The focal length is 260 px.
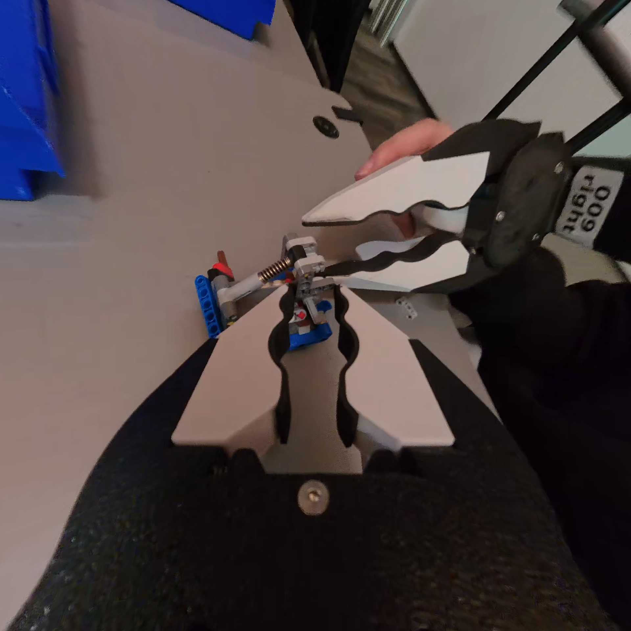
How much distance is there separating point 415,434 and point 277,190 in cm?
23.3

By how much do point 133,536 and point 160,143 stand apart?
0.25 meters

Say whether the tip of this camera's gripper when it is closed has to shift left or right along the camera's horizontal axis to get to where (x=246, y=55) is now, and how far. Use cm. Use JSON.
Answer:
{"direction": "left", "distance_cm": 9.1}

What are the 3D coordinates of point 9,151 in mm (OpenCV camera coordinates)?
(-138, -74, 119)

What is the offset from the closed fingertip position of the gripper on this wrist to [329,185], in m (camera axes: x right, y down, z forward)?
(0.015, -0.121, 0.123)

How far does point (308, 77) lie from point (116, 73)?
11.65 inches

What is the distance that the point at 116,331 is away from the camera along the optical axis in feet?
0.47

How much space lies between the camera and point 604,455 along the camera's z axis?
220mm

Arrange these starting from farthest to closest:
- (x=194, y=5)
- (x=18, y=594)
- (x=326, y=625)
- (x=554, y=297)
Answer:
(x=194, y=5), (x=554, y=297), (x=18, y=594), (x=326, y=625)

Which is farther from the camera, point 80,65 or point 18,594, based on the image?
point 80,65

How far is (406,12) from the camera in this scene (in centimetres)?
262.5

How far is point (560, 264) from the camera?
10.89 inches

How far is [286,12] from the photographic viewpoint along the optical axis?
0.45 meters

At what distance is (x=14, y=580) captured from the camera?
0.10m

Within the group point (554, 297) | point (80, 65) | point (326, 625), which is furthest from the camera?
point (554, 297)

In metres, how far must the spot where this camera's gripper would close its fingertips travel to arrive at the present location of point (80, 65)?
0.25

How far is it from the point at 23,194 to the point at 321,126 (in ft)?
0.93

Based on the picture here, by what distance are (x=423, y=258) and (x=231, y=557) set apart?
15.8cm

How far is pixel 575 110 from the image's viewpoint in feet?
5.89

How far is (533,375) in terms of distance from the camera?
12.08 inches

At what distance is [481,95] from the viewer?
2.20 m

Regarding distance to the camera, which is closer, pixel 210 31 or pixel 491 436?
pixel 491 436

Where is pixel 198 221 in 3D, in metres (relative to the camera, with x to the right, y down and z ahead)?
(-0.085, -0.068, 0.191)

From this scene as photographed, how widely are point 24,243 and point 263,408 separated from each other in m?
0.17

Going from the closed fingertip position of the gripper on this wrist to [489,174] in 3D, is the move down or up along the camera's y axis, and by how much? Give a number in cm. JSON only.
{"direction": "up", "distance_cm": 6.3}

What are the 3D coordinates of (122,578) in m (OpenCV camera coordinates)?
(-0.030, 0.040, 0.041)

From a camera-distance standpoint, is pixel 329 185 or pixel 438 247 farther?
pixel 329 185
